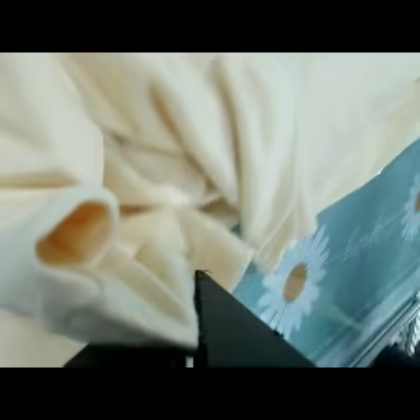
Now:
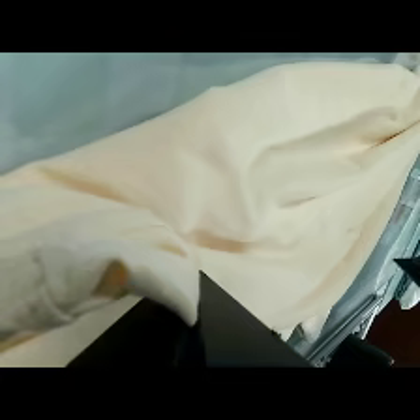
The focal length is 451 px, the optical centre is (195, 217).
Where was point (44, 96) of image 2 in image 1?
out of view
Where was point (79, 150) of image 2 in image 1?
out of view
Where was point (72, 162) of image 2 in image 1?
out of view
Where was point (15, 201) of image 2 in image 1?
out of view
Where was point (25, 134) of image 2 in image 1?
out of view
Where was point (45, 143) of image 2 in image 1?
out of view
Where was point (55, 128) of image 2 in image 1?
out of view
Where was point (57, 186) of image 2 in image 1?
out of view
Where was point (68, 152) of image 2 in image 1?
out of view
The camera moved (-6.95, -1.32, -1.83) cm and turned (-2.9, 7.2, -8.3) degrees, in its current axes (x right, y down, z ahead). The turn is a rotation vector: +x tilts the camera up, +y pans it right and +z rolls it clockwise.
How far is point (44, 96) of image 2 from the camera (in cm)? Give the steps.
In image 1: out of view, so can't triangulate
Depth ≈ 16.1 cm
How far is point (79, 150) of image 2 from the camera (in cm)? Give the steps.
In image 1: out of view, so can't triangulate
Depth ≈ 18.4 cm
